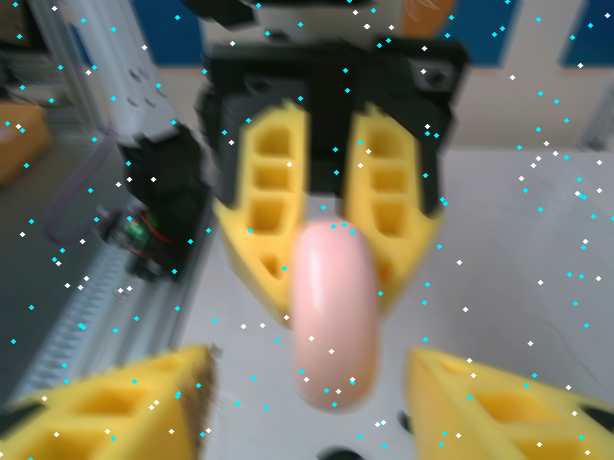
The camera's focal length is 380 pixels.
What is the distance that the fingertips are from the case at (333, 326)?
approximately 0.020 meters
